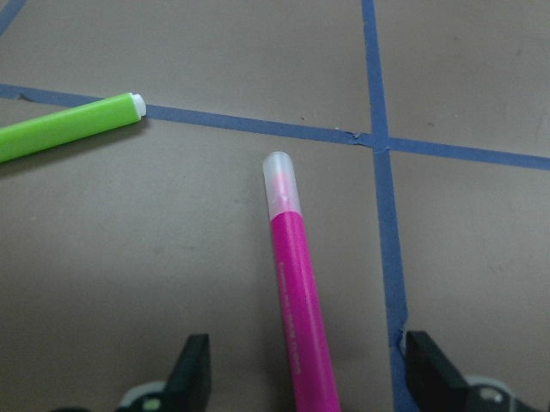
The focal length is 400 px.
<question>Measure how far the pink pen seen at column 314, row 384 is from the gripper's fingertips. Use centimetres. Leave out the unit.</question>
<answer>1.6</answer>
